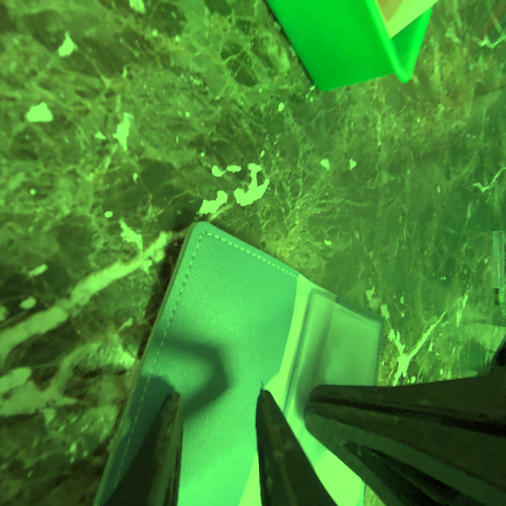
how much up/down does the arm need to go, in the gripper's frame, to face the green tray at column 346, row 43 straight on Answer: Up by 105 mm
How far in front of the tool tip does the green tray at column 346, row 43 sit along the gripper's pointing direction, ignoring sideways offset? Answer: 77 mm
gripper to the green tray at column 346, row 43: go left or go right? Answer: Right
